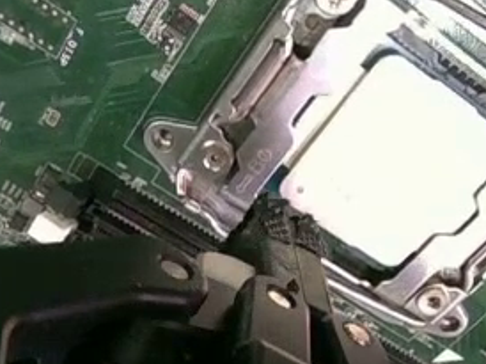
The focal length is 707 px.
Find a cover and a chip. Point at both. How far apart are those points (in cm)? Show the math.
Cover: pixel (275, 105), depth ≈ 15.8 cm
Chip: pixel (398, 158), depth ≈ 16.2 cm
Offset across the image ≈ 3.1 cm
Depth offset = 16.2 − 15.8 = 0.4 cm
Straight-line distance = √(offset across the image² + depth offset²) = √(3.1² + 0.4²) = 3.1 cm
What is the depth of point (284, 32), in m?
0.150
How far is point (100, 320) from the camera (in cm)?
9.8
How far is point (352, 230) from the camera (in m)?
0.173
